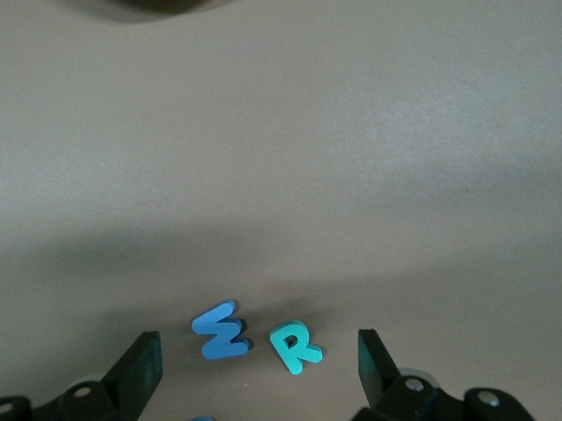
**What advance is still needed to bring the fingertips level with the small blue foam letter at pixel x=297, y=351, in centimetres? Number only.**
6.7

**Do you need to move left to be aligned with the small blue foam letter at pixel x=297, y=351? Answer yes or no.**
no

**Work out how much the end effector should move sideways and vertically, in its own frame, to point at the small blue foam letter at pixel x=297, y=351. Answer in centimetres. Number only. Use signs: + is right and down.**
[2.1, 4.5]

